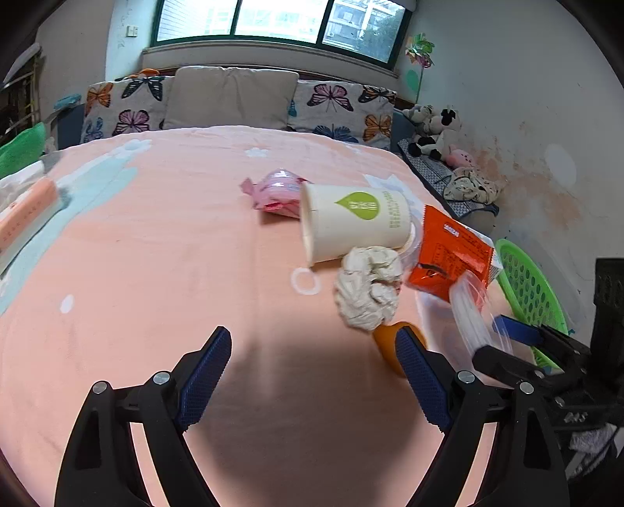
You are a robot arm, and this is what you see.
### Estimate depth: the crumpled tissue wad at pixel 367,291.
164 mm.

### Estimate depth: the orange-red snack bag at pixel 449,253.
211 mm.

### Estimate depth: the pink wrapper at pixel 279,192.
223 mm.

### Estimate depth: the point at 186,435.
102 mm.

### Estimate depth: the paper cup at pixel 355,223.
168 mm.

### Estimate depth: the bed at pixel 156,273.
174 mm.

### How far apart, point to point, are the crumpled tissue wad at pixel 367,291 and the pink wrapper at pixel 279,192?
127 mm.

